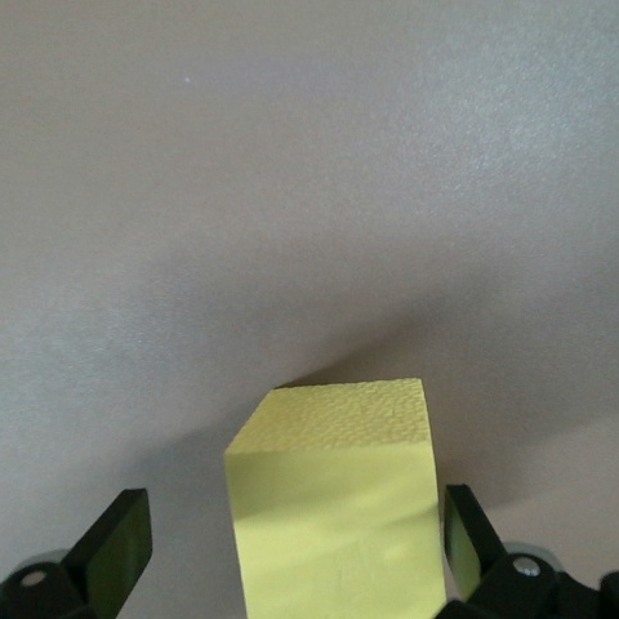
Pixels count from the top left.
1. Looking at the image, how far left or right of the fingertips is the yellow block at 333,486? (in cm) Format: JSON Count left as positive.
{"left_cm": -1.1}
